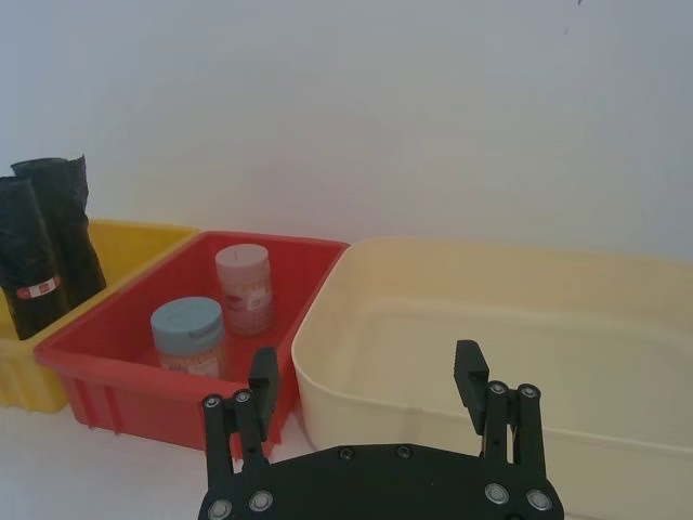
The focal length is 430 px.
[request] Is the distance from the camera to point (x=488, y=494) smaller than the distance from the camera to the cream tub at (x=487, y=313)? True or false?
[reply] true
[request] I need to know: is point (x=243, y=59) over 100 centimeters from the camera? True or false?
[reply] false
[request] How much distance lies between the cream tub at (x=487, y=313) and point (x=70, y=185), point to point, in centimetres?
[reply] 41.1 centimeters
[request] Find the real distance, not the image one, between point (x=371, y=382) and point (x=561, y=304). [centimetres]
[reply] 19.6 centimeters
